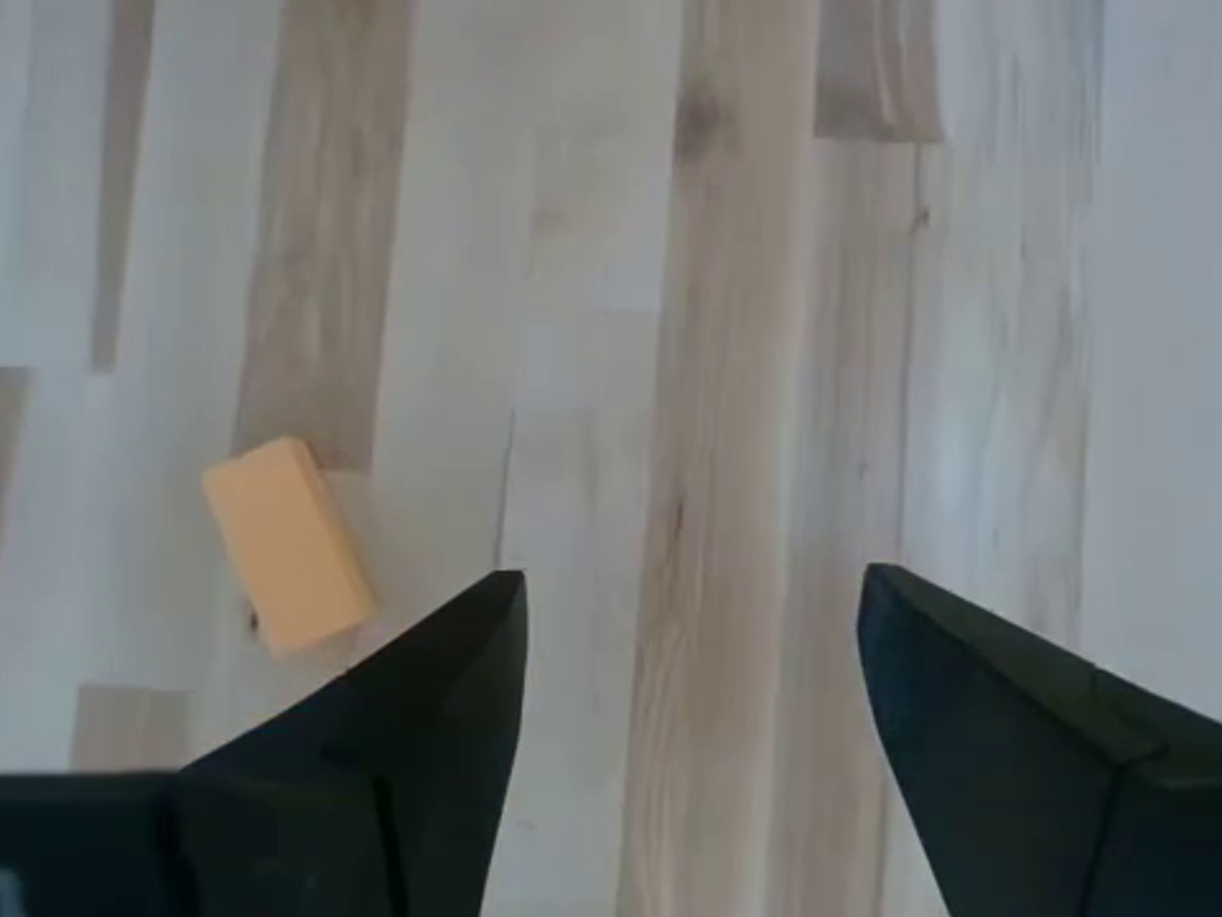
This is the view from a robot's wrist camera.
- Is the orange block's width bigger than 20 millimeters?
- Yes.
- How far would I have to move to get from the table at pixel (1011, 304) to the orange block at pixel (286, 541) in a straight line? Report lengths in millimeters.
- Close to 232 millimeters.
